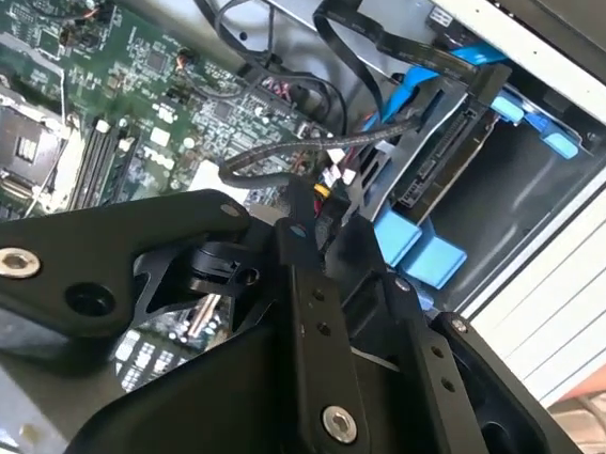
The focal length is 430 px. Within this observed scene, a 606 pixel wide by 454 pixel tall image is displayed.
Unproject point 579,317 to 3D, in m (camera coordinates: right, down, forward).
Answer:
(0.273, 0.090, 0.406)

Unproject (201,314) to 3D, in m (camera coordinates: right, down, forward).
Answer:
(-0.099, 0.086, 0.414)

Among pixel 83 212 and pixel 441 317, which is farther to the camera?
pixel 441 317

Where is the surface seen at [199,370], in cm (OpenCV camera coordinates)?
(-1.7, 2.4, 7.1)

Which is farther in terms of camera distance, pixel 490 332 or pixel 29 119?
pixel 490 332

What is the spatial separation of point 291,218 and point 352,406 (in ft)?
0.207

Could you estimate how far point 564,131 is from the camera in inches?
7.41

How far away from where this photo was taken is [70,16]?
309 millimetres

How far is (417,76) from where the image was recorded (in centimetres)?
18.8

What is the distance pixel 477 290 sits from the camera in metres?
0.225

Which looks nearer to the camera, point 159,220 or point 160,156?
point 159,220

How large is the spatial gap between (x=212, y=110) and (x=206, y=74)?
0.089 feet

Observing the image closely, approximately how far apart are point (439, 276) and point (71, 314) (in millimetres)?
197

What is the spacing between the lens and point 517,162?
250mm

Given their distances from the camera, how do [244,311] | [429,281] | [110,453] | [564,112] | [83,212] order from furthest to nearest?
[429,281] → [564,112] → [244,311] → [83,212] → [110,453]

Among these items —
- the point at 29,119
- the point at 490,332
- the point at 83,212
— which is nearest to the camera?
the point at 83,212

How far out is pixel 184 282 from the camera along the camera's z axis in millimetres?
104

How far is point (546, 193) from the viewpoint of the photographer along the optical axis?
0.703 ft

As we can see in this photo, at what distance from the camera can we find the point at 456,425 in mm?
74

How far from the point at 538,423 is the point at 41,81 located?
15.25 inches

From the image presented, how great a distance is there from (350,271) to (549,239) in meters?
0.124

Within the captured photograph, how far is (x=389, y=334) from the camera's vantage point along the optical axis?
104mm

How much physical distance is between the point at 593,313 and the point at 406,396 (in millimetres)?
416
